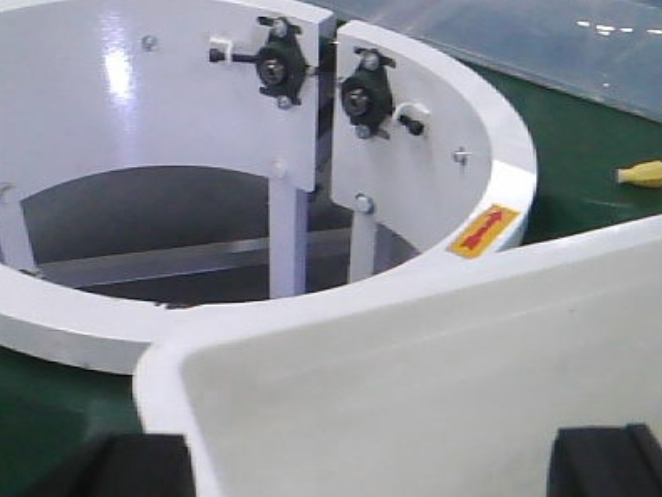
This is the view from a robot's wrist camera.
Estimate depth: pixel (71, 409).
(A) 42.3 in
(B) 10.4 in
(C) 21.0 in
C

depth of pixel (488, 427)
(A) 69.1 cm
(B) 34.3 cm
B

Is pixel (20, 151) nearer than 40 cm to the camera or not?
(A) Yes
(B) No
B

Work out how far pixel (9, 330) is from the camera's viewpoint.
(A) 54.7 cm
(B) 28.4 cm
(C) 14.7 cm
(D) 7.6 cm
A

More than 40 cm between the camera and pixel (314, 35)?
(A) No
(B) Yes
B

